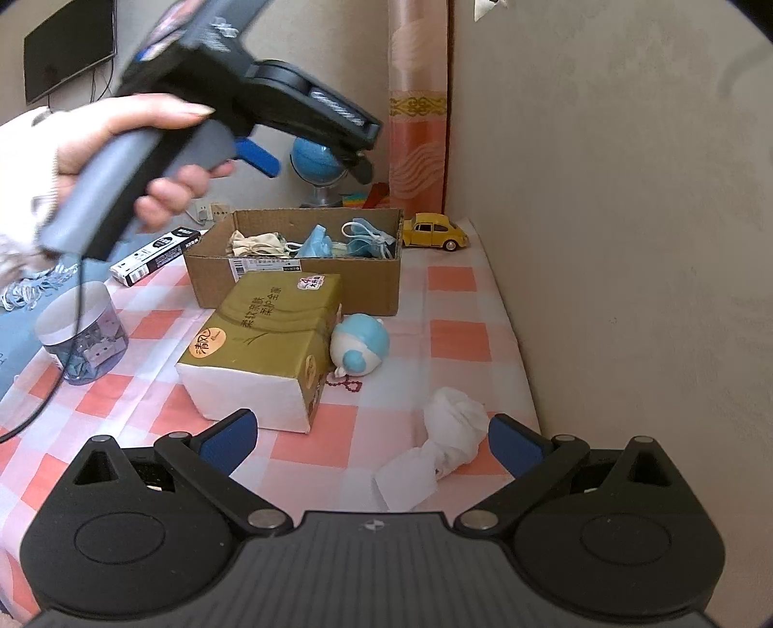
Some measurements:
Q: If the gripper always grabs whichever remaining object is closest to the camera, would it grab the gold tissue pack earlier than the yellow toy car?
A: Yes
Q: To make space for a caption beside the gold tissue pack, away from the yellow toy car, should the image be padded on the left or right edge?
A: Left
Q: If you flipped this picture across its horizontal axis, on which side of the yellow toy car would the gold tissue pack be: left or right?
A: Left
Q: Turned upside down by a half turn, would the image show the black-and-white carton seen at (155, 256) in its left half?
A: No
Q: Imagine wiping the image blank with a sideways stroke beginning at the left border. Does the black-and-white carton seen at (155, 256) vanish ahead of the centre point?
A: Yes
